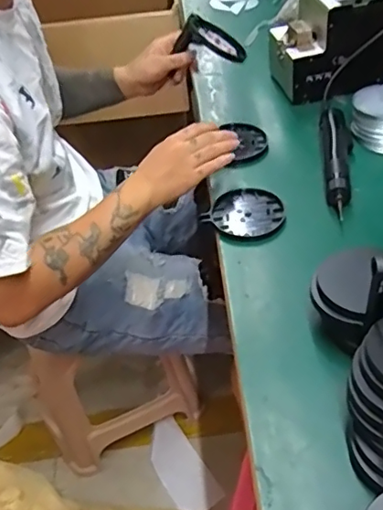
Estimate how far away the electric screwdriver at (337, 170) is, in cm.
76.3
